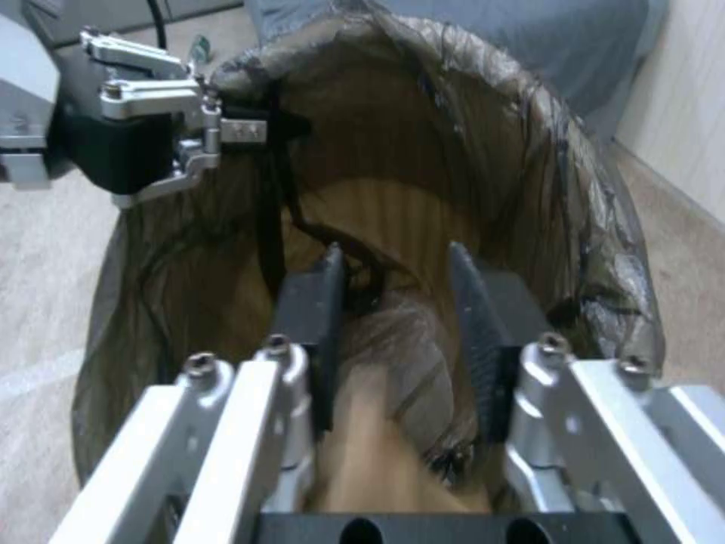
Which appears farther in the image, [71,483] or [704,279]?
[704,279]

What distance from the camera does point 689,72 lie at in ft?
2.28

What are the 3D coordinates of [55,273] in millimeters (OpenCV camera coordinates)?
(-680, 3, 809)

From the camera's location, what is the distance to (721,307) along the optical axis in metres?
0.60

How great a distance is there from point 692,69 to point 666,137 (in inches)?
4.21

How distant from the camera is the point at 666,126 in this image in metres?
0.76

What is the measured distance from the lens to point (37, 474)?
54.1 cm

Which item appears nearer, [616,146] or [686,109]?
[686,109]

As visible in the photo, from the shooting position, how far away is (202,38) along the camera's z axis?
1622 mm

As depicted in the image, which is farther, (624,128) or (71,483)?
(624,128)

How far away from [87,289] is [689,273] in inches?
45.67

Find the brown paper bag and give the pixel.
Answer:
[377,469]

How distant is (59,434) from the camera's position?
574mm

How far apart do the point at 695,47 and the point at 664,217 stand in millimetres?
238

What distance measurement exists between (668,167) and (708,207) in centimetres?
9.5

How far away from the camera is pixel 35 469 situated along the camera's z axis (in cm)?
54.5

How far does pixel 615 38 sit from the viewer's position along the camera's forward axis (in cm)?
66.9

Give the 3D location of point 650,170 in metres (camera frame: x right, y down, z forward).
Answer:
(0.646, -0.171, 0.811)
